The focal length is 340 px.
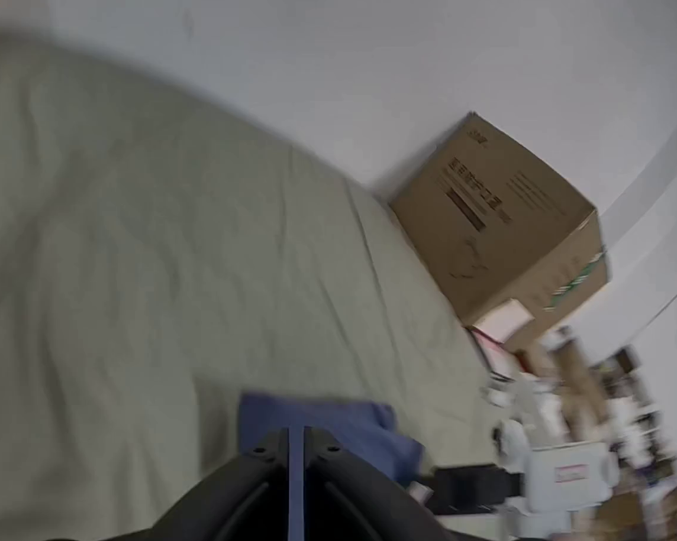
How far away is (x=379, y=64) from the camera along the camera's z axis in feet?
3.014

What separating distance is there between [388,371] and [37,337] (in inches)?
16.20

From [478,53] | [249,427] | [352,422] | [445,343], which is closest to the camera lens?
[249,427]

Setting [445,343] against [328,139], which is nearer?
[445,343]

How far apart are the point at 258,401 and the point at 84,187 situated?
0.287 meters

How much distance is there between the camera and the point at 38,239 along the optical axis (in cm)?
20.6

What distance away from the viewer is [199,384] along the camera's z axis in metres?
0.238

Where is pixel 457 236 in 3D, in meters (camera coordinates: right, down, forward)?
(0.375, -0.108, 1.021)

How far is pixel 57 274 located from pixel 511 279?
94.2cm

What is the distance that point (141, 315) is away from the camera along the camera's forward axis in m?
0.240

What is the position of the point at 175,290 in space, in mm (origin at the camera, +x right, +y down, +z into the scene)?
(-151, 17, 287)

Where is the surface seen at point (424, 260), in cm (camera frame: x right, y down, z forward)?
(27.6, -3.4, 106.9)

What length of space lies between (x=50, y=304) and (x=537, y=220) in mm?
1019

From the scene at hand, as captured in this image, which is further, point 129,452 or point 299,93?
point 299,93

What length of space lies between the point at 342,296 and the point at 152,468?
37.0cm

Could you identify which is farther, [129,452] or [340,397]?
[340,397]

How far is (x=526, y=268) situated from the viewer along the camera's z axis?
822mm

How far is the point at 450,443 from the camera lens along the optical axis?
450 mm

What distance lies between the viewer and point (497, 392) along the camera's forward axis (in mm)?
703

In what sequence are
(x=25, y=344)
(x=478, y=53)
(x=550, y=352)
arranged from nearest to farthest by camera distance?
1. (x=25, y=344)
2. (x=478, y=53)
3. (x=550, y=352)

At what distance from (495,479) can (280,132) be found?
1017 mm

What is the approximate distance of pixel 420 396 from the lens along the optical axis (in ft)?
1.546

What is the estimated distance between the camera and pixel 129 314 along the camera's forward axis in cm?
23.3
